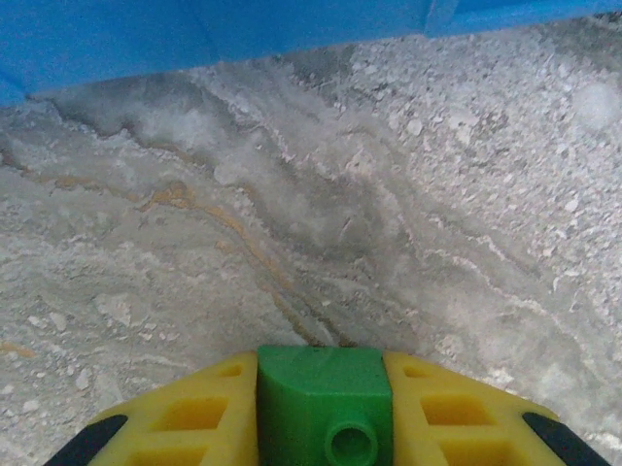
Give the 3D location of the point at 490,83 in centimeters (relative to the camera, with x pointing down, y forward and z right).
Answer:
(-3.9, 9.9, 4.6)

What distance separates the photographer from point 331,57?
0.327 ft

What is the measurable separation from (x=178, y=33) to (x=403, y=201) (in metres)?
0.06

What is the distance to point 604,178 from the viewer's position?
9.9 cm

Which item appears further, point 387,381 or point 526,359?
point 526,359

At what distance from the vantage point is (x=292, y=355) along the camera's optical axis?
0.09 meters

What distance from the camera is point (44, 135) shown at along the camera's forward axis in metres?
0.10

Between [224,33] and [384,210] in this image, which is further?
[384,210]

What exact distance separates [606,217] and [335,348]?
7.9 centimetres

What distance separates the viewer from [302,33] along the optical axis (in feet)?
0.24

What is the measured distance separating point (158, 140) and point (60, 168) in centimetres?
2.8

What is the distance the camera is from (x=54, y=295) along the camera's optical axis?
0.332 feet

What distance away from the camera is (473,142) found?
9.9 centimetres

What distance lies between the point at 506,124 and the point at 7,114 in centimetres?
13.3

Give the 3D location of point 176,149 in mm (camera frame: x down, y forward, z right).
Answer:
(-22, 101, -37)

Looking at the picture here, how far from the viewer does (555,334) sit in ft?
0.33

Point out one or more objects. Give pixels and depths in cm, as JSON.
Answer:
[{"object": "green brick", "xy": [324, 416], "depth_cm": 7.0}]

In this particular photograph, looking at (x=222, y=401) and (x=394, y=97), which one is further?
(x=394, y=97)
